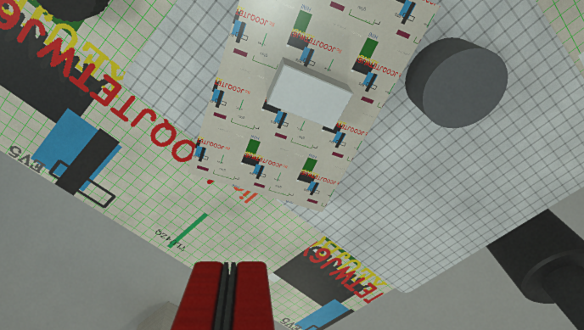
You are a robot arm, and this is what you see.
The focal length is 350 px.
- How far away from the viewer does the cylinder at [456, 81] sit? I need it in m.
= 0.270
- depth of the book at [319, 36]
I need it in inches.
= 10.0
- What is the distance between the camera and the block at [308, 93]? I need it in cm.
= 25.3
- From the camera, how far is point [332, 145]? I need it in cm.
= 30.1
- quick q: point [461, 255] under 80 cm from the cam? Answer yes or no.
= Yes.
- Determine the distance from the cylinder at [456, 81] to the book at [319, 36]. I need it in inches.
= 4.2
